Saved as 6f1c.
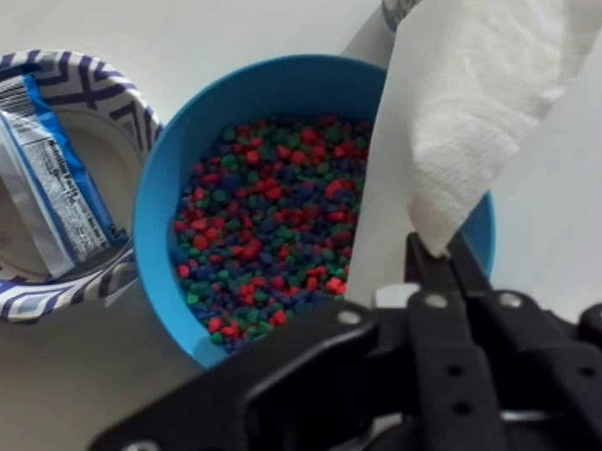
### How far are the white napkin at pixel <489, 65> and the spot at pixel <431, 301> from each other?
Somewhere around 2.6 in.

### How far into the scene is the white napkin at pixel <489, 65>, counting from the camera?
Close to 6.1 in.

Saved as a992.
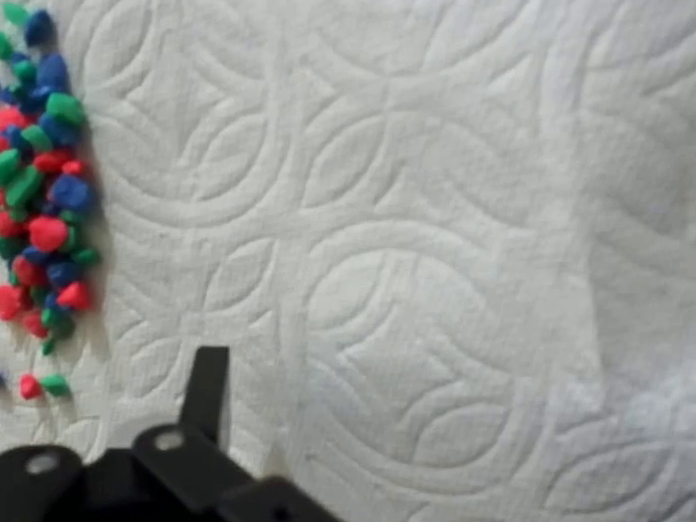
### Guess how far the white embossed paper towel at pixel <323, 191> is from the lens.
Estimated at 6.0 in.

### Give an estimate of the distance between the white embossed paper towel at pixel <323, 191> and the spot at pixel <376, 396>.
About 1.8 in, straight-line.

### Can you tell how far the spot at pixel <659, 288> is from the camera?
Around 5.5 in.

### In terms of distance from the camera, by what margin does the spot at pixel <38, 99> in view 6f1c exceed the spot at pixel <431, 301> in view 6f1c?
The spot at pixel <38, 99> in view 6f1c is 8.4 in farther back.

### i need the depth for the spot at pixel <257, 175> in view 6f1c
Somewhere near 13.2 in.

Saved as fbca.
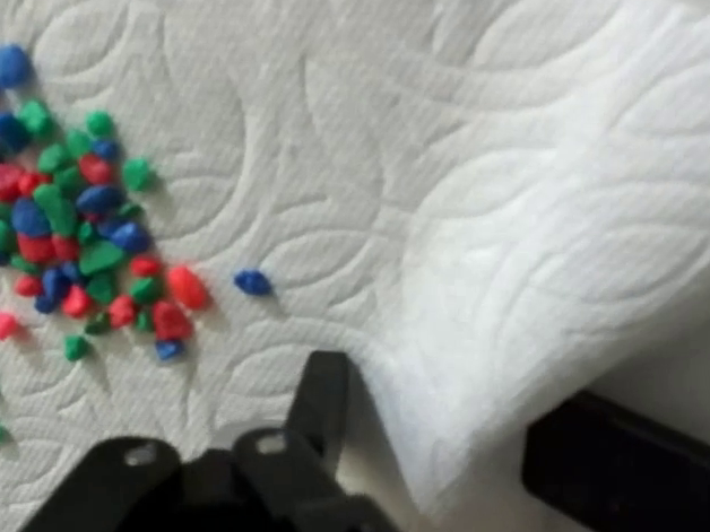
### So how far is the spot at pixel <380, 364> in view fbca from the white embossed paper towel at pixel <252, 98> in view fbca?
That's roughly 2.0 in.

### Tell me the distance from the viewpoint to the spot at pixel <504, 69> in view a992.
5.4 in, roughly.

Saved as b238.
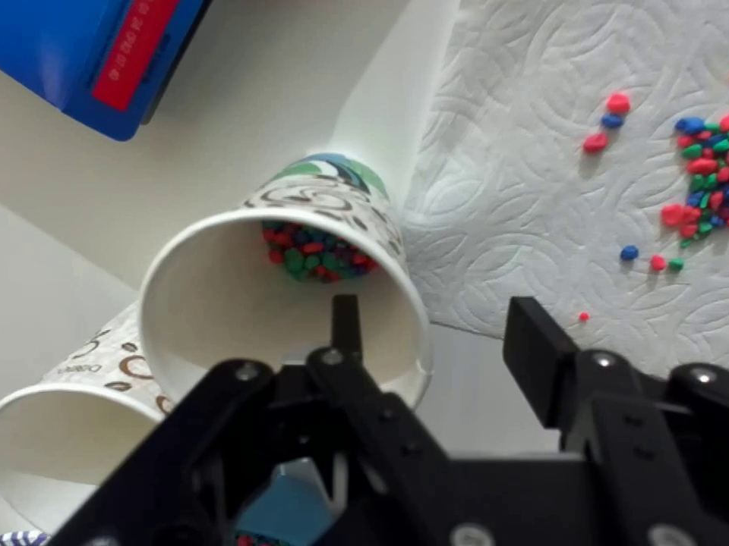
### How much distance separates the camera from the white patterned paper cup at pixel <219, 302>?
The white patterned paper cup at pixel <219, 302> sits about 8.3 in away.

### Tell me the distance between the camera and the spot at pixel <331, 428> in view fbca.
Around 5.4 in.

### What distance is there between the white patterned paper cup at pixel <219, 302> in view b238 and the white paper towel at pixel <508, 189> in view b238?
Approximately 5.5 in.

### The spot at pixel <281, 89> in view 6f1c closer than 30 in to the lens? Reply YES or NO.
YES

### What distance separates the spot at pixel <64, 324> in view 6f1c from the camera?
14.0 in from the camera.

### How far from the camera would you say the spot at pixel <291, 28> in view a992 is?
Around 5.7 in.

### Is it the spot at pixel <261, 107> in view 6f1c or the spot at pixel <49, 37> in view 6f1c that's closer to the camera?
The spot at pixel <261, 107> in view 6f1c is closer.

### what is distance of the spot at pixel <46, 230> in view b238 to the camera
I'd say 11.2 in.

